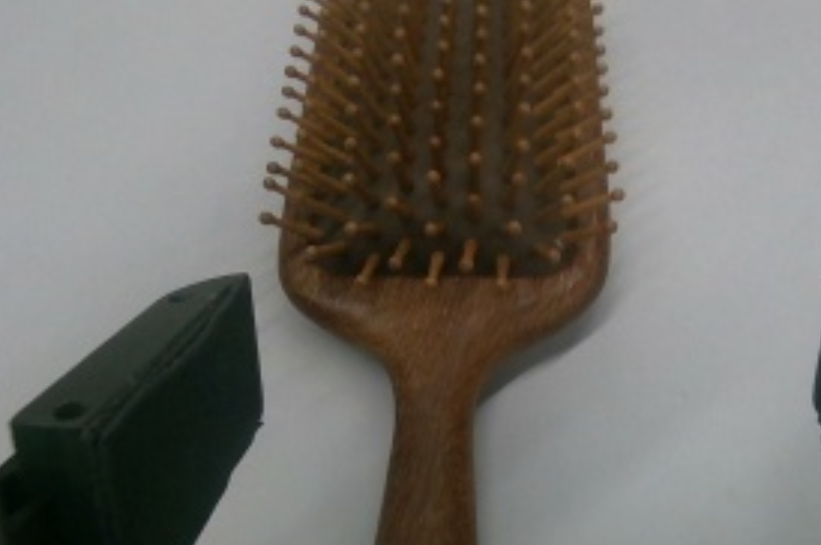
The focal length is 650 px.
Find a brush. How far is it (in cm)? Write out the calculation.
Pixel: (444, 226)
Edge pixels: (279, 255), (602, 283)
Apparent span = √((602 - 279)² + (283 - 255)²) = 324 px
True span ≈ 7.7 cm
Depth = focal length × true span / apparent span = 650 × 7.7 / 324 = 15.4 cm
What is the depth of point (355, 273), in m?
0.15
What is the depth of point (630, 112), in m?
0.20
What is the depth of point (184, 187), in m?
0.19
